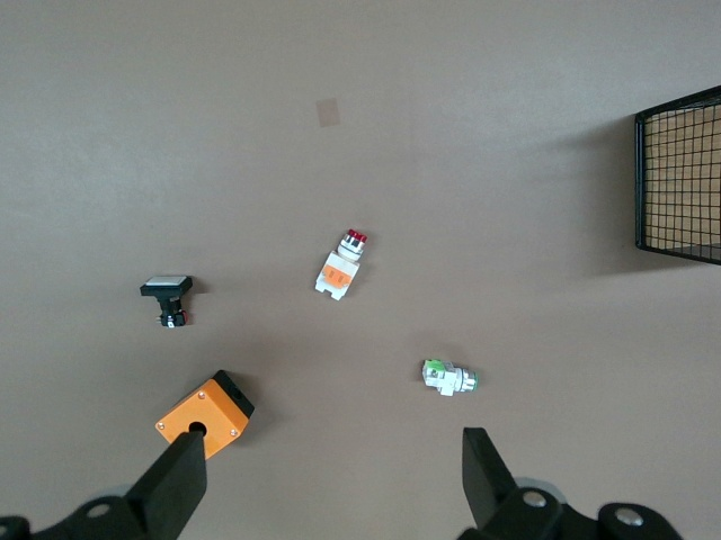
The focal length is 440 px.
- Left or right of the gripper: the orange box located at [204, 414]?
= left
- How far to go forward till I'm level with the orange box located at [204, 414] in centimetres? Digits only.
= 32.9
